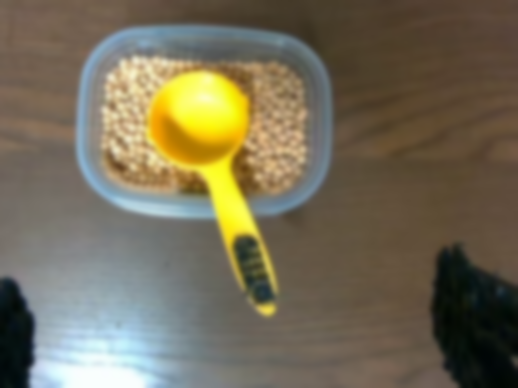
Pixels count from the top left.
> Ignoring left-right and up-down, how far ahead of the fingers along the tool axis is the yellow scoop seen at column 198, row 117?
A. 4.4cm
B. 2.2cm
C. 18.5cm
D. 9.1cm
C.
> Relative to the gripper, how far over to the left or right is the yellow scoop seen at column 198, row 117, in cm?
1.3cm to the left
